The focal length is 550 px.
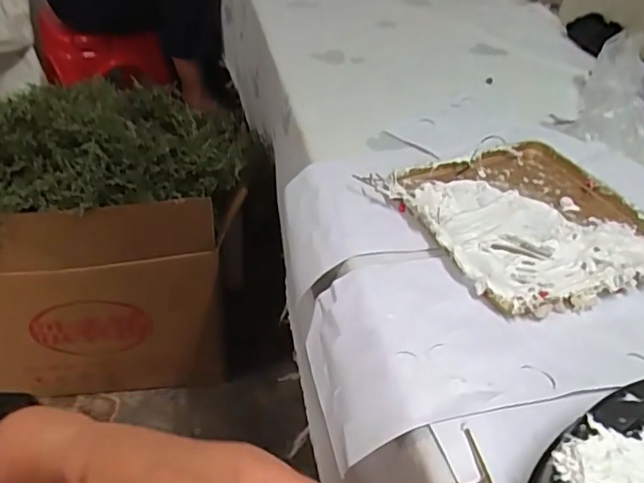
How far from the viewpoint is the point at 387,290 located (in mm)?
432

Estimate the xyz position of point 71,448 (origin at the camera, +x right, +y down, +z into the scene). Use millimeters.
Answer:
(-107, 89, 228)

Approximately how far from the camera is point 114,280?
918 mm

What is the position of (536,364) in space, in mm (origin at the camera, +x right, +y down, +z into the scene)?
(146, 84, 384)

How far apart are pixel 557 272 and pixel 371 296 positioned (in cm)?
15.9

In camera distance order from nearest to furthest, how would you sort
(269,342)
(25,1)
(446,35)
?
(446,35)
(25,1)
(269,342)

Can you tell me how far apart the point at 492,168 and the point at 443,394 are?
29.4 cm

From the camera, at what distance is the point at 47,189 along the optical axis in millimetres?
786

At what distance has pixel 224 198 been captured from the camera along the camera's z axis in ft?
3.011

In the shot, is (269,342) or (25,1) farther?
(269,342)

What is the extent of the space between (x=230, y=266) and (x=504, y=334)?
87.2 centimetres

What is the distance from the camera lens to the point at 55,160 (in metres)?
0.808

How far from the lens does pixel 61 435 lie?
236 mm

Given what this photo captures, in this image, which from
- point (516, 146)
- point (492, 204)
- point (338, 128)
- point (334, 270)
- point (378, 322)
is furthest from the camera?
point (338, 128)

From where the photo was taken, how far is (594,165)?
59.4 centimetres

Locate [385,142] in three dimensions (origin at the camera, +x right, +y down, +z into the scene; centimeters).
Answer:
(6.8, -10.8, 60.0)

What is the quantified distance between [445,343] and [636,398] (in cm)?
11.6

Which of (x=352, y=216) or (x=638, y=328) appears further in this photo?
(x=352, y=216)

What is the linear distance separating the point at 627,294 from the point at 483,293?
11.8cm

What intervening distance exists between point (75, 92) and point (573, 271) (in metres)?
0.790

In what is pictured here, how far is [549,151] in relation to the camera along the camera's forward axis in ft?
1.965

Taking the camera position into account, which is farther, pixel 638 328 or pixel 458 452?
pixel 638 328

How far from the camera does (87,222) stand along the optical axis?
0.822 m
